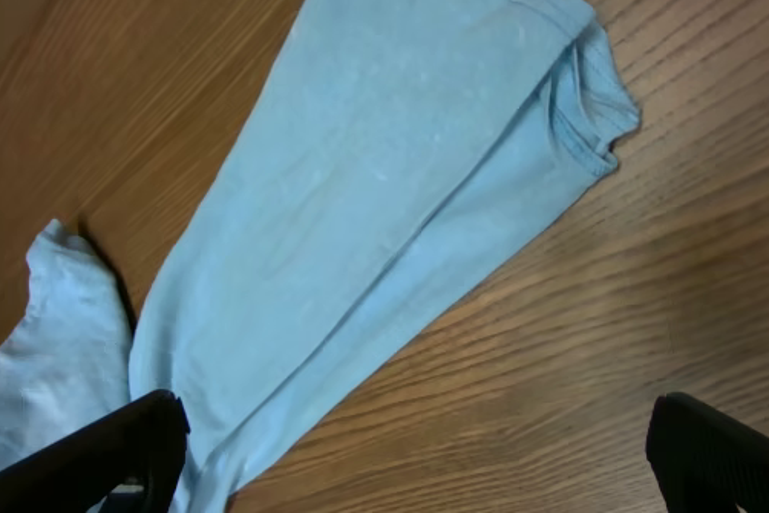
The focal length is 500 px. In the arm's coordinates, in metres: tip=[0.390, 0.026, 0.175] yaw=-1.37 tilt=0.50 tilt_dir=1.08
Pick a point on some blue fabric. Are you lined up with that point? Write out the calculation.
Blue fabric: at (443, 114)
Going straight down, the gripper lands at: (554, 264)
Gap right in the image ≈ -0.063 m
Gap up in the image ≈ 0.080 m
Image right, in the arm's axes = (cos(yaw), sin(yaw)) = (cos(-1.37), sin(-1.37)) = (0.199, -0.980)
Image up, in the arm's axes = (-sin(yaw), cos(yaw)) = (0.980, 0.199)
Move = gap right · image right + gap up · image up = -0.063 · (0.199, -0.980) + 0.080 · (0.980, 0.199) = (0.066, 0.078) m
Target = tip + move = (0.390, 0.026) + (0.066, 0.078) = (0.456, 0.104) m
Distance to move = √(0.066² + 0.078²) = 0.102 m
Lined up (within 0.02 m)? 0.102 ≥ 0.02, so no
